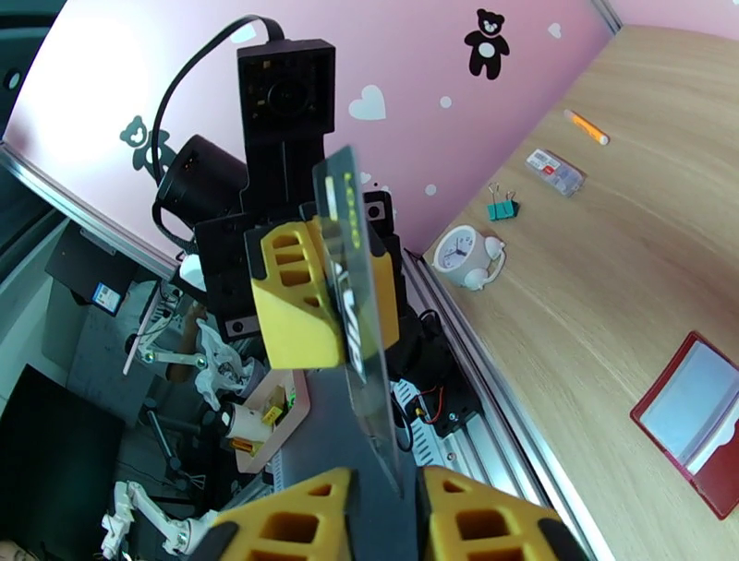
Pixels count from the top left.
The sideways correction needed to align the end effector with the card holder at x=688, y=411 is 26.7 centimetres right.
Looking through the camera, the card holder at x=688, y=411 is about 24.2 centimetres away.
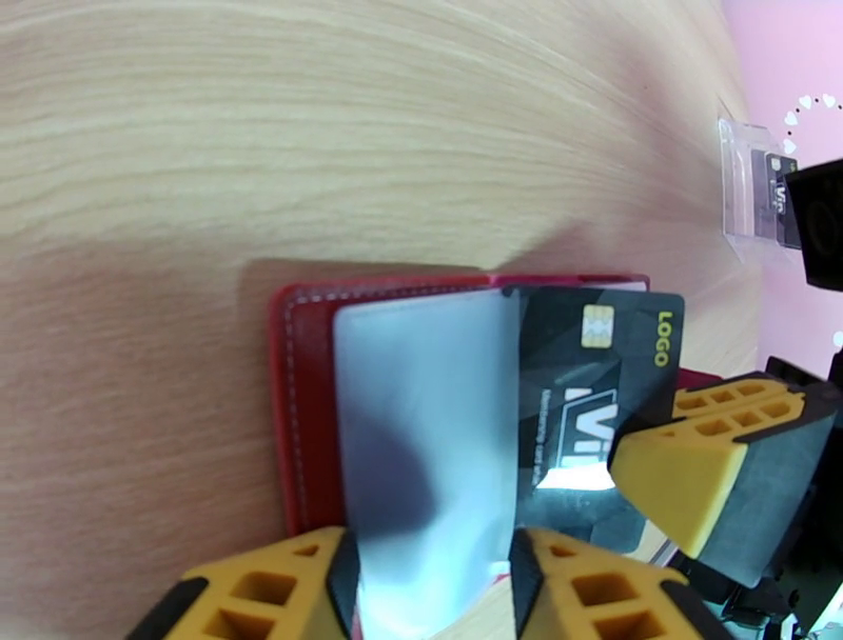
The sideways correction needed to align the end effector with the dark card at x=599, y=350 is 4.4 centimetres right.
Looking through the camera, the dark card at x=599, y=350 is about 11.2 centimetres away.
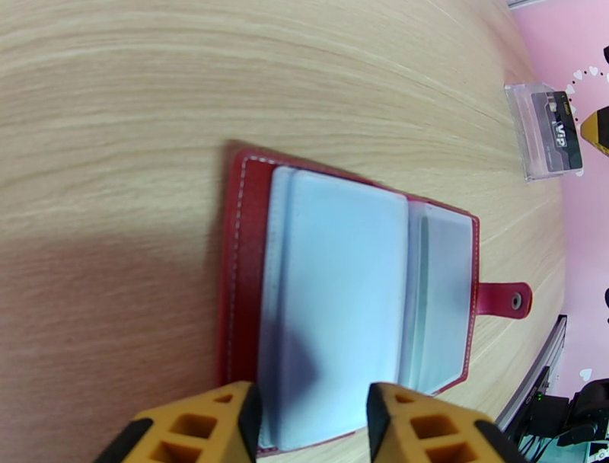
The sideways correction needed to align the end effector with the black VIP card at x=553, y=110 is 26.8 centimetres right.
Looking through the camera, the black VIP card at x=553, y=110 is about 24.3 centimetres away.
